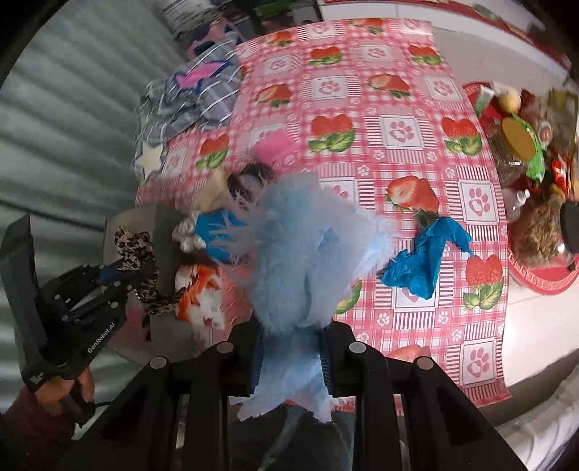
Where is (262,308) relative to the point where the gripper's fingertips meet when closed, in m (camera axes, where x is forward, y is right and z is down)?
(-0.027, -0.015, -0.008)

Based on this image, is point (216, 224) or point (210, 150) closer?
point (216, 224)

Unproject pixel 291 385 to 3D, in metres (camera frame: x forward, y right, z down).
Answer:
(0.102, 0.000, 0.073)

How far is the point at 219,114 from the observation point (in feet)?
1.313

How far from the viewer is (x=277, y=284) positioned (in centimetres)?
10.3

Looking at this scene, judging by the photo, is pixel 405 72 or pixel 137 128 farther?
pixel 137 128

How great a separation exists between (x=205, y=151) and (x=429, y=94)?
0.488 metres

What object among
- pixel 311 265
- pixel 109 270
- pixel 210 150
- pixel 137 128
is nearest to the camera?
pixel 311 265

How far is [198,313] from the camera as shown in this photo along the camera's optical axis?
299 mm

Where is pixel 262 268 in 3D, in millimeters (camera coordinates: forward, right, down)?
(107, -14, 10)

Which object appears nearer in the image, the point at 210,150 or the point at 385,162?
the point at 385,162

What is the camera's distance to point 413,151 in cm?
30.5

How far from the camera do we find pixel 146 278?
0.183m

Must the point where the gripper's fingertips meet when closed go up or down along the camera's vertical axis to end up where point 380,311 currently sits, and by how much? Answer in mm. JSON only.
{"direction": "down", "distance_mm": 55}

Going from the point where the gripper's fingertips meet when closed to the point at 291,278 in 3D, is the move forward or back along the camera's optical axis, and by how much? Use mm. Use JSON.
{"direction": "back", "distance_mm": 26}

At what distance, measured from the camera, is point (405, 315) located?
280mm

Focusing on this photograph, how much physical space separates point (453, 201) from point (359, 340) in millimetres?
258

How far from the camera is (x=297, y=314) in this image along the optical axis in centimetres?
10.1

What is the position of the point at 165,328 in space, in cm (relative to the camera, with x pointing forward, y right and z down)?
(31.1, -20.9, 13.4)

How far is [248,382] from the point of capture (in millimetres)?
65

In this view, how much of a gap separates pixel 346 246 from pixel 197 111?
0.499 metres

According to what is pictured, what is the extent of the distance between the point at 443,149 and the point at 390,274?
0.781ft

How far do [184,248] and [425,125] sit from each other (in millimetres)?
472

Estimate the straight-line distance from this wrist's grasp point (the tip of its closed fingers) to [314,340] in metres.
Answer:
0.030

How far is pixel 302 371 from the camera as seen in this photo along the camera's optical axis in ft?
0.335

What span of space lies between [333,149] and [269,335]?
1.079ft

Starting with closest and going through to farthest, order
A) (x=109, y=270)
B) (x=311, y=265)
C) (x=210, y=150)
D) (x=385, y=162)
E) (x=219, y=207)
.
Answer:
1. (x=311, y=265)
2. (x=109, y=270)
3. (x=385, y=162)
4. (x=219, y=207)
5. (x=210, y=150)
